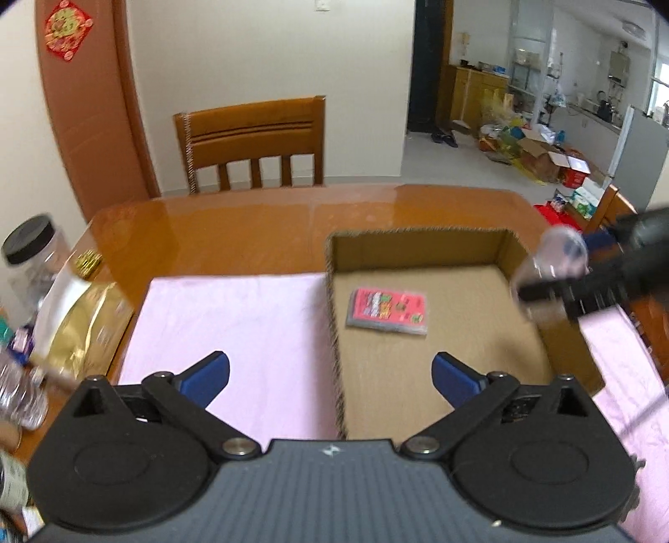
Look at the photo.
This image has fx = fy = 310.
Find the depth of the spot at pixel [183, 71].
That's 1.44 m.
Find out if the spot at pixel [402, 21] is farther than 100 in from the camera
no
